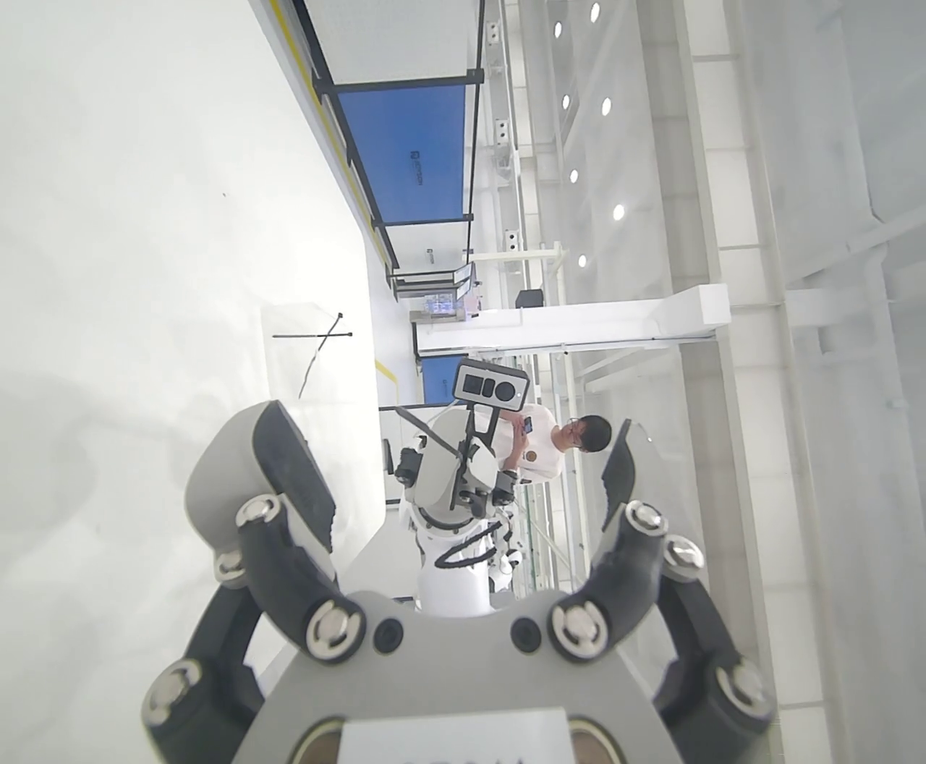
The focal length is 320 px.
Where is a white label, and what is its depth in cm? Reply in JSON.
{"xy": [506, 736], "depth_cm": 4.8}
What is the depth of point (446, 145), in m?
1.96
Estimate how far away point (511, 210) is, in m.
4.54
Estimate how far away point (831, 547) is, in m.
2.36
